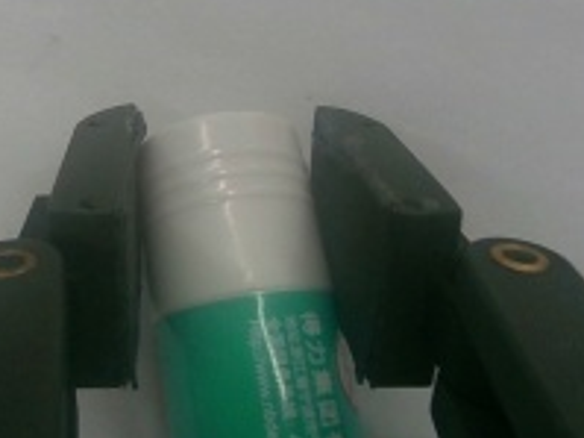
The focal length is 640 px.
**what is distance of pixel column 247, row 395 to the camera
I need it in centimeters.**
7.9

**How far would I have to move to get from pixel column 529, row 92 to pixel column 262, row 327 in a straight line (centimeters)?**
7.8

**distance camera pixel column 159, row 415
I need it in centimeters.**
9.8

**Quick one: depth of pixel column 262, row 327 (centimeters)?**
8.2

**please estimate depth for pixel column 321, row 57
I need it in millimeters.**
125

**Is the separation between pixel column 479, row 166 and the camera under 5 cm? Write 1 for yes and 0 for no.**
0

